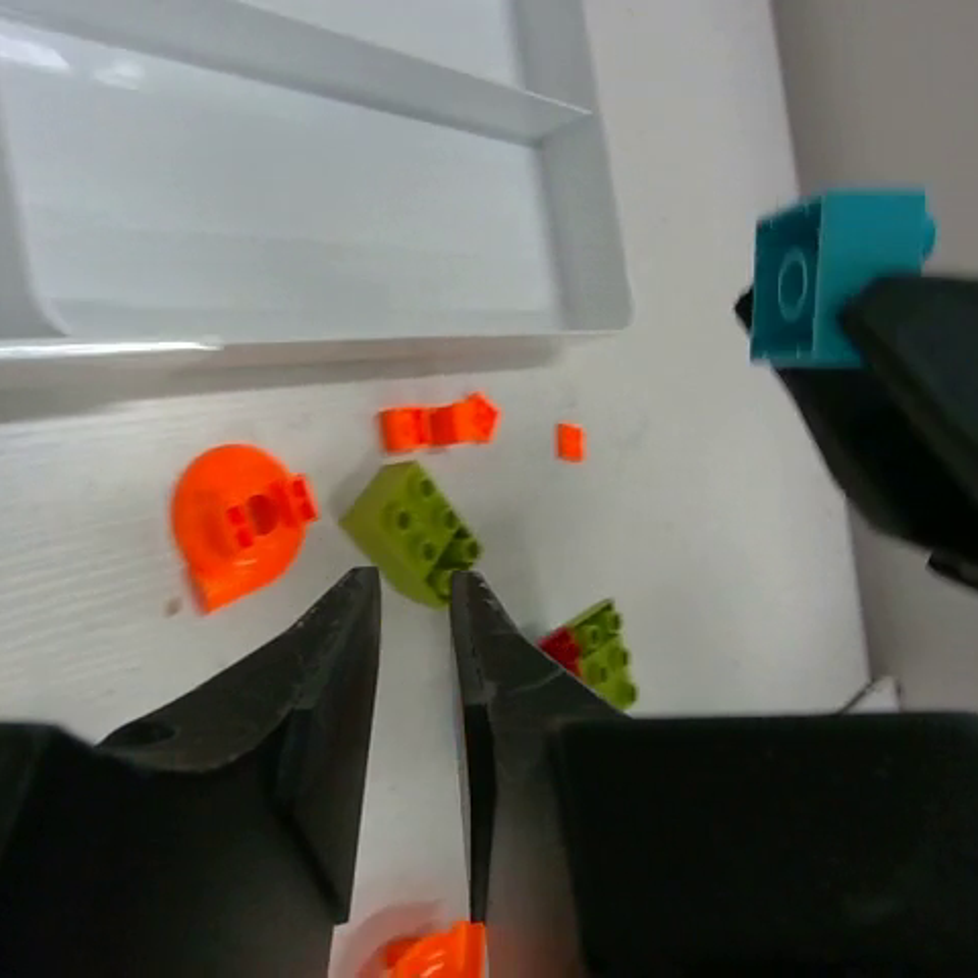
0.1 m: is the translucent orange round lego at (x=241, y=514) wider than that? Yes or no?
No.

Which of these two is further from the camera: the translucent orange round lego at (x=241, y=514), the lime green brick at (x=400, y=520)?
The lime green brick.

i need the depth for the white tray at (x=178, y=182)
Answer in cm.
24.8 cm.

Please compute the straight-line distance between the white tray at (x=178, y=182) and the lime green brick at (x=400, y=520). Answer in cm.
13.1 cm.

